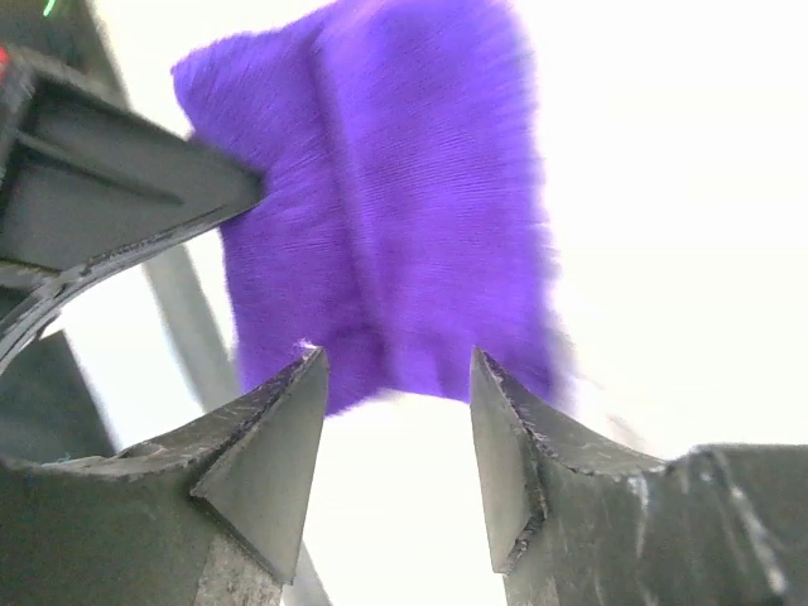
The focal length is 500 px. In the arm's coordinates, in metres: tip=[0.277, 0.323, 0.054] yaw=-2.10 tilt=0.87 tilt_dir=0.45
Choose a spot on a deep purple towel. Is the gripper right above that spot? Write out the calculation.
Deep purple towel: at (392, 246)
Spot straight below the gripper: (479, 319)
Offset right in the picture ~ -0.036 m
Offset up in the picture ~ 0.020 m
Picture right, in the arm's axes = (cos(yaw), sin(yaw)) = (cos(-2.10), sin(-2.10)) = (-0.505, -0.863)
Picture up, in the arm's axes = (-sin(yaw), cos(yaw)) = (0.863, -0.505)
Move = offset right * picture right + offset up * picture up = -0.036 * (-0.505, -0.863) + 0.020 * (0.863, -0.505) = (0.035, 0.021) m
Goal = tip + move = (0.277, 0.323) + (0.035, 0.021) = (0.312, 0.344) m
Distance to move = sqrt(0.035**2 + 0.021**2) = 0.041 m
Lined up (within 0.02 m)? 0.041 >= 0.02, so no
